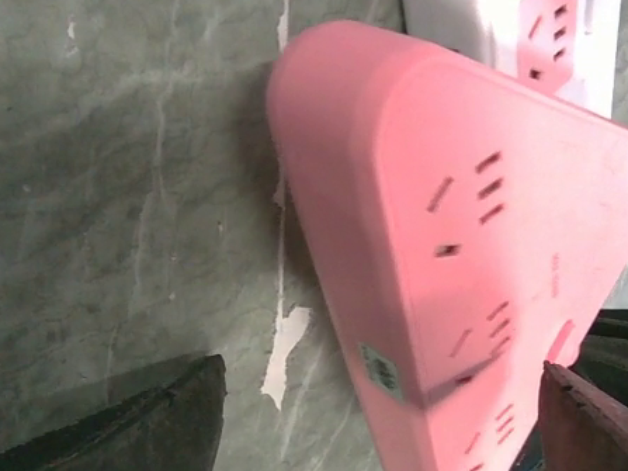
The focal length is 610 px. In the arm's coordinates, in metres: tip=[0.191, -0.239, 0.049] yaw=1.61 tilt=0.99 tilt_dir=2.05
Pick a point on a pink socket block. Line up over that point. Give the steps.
Pink socket block: pixel (475, 191)
Spot straight below the gripper: (381, 371)
Offset right in the picture ≈ 0.008 m
Offset up in the picture ≈ 0.048 m
Picture right, in the arm's axes = (cos(yaw), sin(yaw)) = (cos(1.61), sin(1.61)) = (-0.039, 0.999)
Picture up, in the arm's axes = (-sin(yaw), cos(yaw)) = (-0.999, -0.039)
Move = offset right · picture right + offset up · picture up = 0.008 · (-0.039, 0.999) + 0.048 · (-0.999, -0.039) = (-0.048, 0.006) m
Goal = tip + move = (0.191, -0.239) + (-0.048, 0.006) = (0.143, -0.233) m
Length of the move = √((-0.048)² + 0.006²) = 0.048 m
Lined up before moving (within 0.02 m)? 0.048 ≥ 0.02, so no
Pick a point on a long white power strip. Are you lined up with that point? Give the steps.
Long white power strip: pixel (524, 14)
Spot straight below the gripper: (381, 371)
Offset right in the picture ≈ 0.068 m
Offset up in the picture ≈ 0.075 m
Picture right, in the arm's axes = (cos(yaw), sin(yaw)) = (cos(1.61), sin(1.61)) = (-0.039, 0.999)
Picture up, in the arm's axes = (-sin(yaw), cos(yaw)) = (-0.999, -0.039)
Move = offset right · picture right + offset up · picture up = 0.068 · (-0.039, 0.999) + 0.075 · (-0.999, -0.039) = (-0.078, 0.065) m
Goal = tip + move = (0.191, -0.239) + (-0.078, 0.065) = (0.113, -0.174) m
Length of the move = √((-0.078)² + 0.065²) = 0.102 m
Lined up (within 0.02 m)? 0.102 ≥ 0.02, so no
